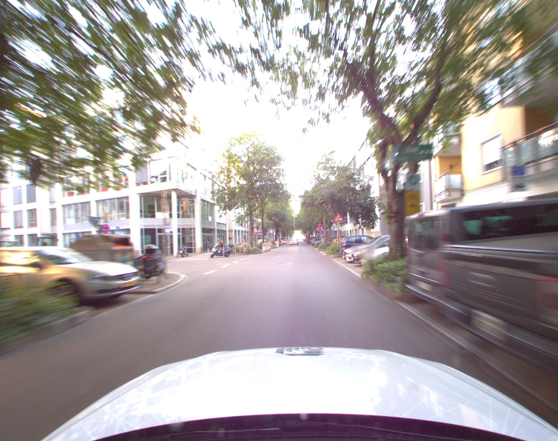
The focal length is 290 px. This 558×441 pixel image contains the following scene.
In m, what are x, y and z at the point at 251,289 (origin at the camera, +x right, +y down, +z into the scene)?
(-0.81, 2.05, 8.70)

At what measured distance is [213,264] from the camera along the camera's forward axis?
59.0ft

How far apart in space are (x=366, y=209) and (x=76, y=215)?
1364 inches

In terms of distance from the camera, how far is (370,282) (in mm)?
9019

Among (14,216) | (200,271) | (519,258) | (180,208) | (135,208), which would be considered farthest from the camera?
(14,216)

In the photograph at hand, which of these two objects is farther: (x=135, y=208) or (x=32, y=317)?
(x=135, y=208)

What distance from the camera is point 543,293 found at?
79.4 inches

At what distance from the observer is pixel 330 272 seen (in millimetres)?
12497

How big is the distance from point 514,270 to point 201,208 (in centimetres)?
3516

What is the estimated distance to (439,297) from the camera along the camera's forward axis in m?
3.66

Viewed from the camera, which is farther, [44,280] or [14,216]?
[14,216]

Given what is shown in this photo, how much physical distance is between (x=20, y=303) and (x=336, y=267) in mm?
11603

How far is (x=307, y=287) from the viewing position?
8.72 meters

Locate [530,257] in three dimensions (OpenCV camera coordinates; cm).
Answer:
(195, 28, 213)

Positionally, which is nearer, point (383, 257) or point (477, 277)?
point (477, 277)

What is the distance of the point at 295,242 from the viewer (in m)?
67.2

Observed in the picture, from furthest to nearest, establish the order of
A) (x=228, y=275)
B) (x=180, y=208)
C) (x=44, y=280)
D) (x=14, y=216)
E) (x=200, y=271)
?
(x=14, y=216)
(x=180, y=208)
(x=200, y=271)
(x=228, y=275)
(x=44, y=280)

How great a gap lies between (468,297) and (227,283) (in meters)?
8.32

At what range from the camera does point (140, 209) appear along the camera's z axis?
31.3 m

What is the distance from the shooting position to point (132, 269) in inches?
322

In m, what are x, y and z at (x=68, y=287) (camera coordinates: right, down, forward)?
(-4.92, 1.56, 7.07)

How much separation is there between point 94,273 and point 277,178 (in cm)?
2354

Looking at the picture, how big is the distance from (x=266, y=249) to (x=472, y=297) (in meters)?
34.4
